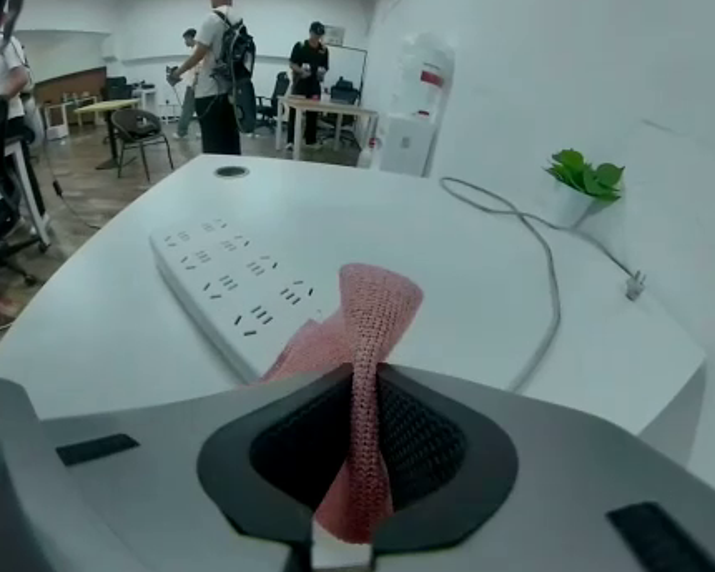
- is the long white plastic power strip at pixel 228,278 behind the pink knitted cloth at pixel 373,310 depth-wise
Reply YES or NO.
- YES.
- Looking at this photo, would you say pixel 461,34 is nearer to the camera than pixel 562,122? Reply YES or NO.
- NO.
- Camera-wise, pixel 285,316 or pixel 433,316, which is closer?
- Pixel 285,316.
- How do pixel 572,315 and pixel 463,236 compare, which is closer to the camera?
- Pixel 572,315.
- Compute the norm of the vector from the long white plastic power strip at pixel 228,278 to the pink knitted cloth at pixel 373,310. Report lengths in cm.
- 12.8 cm.
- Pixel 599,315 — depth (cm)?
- 26.8 cm.
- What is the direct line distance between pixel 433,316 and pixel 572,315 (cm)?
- 20.0 cm.
